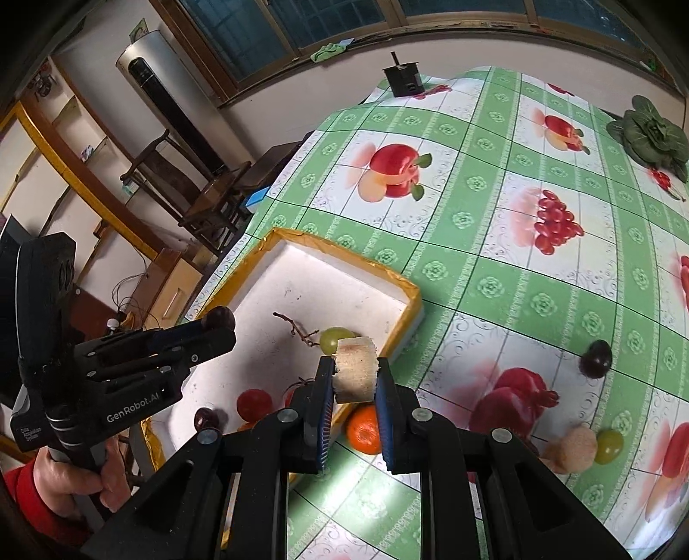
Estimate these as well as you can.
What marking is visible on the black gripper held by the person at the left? The gripper bears the white lettering "GenRobot.AI".
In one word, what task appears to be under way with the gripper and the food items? Sorting
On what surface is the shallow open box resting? A table with a patterned covering
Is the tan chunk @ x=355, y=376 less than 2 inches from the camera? No
